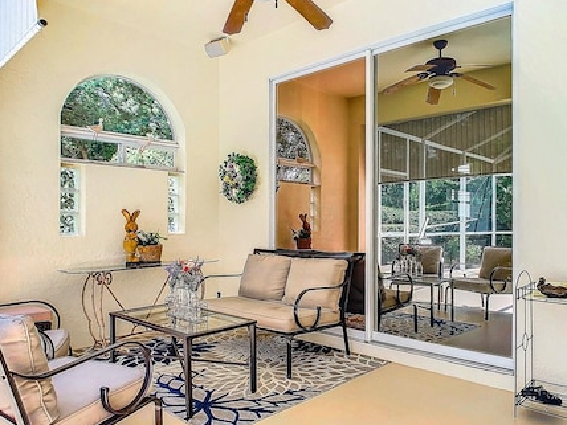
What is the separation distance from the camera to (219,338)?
183 inches

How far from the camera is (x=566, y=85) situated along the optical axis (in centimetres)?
298

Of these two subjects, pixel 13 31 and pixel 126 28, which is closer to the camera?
pixel 13 31

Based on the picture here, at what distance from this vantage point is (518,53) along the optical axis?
3.22 metres

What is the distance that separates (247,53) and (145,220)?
223 cm

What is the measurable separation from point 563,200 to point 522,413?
1403mm

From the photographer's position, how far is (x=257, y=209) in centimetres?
523

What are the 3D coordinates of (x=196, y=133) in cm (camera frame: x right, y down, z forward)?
(-100, -92, 544)

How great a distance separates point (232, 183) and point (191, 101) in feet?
3.62

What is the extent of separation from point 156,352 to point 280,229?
72.0 inches

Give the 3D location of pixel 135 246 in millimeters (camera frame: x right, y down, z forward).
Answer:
(-1479, 352, 4673)

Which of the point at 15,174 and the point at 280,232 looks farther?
the point at 280,232

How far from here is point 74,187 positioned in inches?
183

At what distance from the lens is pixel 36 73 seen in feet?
14.1

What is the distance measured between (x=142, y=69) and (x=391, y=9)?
8.66 ft

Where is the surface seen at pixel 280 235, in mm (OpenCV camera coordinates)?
(-30, 255, 5101)

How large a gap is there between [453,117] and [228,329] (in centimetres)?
252

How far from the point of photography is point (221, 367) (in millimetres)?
3734

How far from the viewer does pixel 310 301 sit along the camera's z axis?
13.0ft

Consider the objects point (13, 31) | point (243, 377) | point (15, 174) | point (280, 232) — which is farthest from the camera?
point (280, 232)

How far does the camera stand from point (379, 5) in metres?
4.09

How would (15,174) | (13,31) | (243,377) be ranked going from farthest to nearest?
(15,174)
(243,377)
(13,31)
